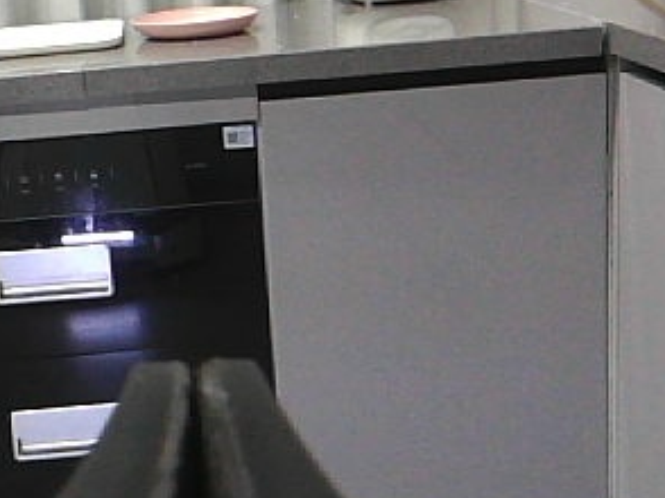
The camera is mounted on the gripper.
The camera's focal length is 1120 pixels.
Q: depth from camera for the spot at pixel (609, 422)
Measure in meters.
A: 1.68 m
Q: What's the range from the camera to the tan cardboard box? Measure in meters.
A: not found
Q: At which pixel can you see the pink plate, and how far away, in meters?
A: (197, 21), 1.60 m
